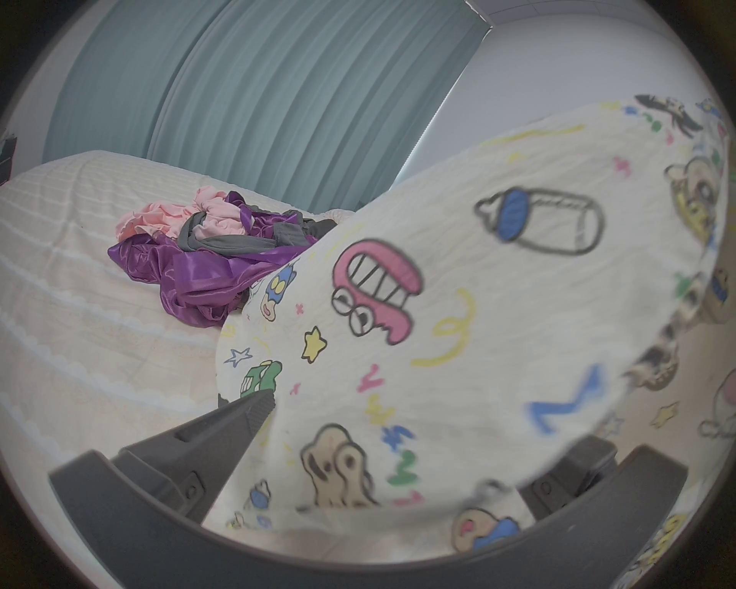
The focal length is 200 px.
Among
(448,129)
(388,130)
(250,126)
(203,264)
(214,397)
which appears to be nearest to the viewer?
(214,397)

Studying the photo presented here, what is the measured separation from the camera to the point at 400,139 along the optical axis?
129.0 cm

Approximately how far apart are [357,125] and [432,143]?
21.54 inches

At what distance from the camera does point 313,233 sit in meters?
0.362

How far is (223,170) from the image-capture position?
3.287ft

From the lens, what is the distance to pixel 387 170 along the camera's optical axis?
4.667ft

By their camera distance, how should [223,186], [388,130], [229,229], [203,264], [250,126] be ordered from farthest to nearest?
1. [388,130]
2. [250,126]
3. [223,186]
4. [229,229]
5. [203,264]

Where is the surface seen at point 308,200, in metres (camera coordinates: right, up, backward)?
(-0.435, 0.690, -1.348)

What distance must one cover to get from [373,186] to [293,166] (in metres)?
0.646

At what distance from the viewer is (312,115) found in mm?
1004

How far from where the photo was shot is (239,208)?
278mm

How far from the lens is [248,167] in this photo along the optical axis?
3.471 feet

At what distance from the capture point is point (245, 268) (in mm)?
210

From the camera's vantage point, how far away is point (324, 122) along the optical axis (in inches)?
41.68

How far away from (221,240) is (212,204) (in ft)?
0.301

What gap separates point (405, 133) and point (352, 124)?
0.429 metres

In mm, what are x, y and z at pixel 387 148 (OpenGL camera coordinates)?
(159, 1120, -1320)

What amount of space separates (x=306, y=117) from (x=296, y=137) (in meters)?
0.146

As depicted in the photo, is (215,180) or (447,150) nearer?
(215,180)

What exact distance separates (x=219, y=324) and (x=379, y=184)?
161.3cm

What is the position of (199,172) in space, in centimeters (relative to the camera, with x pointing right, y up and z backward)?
(-111.2, 80.7, -94.2)

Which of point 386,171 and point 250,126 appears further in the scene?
point 386,171
